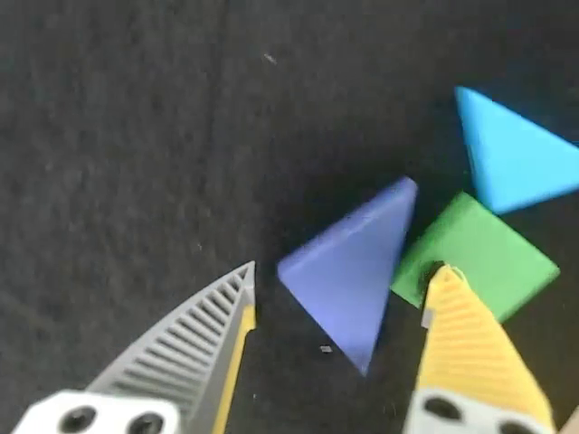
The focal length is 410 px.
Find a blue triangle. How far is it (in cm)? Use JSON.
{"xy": [338, 275], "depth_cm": 11.8}
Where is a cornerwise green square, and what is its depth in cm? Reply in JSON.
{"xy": [505, 268], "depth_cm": 11.3}
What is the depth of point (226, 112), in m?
0.107
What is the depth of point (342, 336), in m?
0.125
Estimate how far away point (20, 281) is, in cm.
12.8
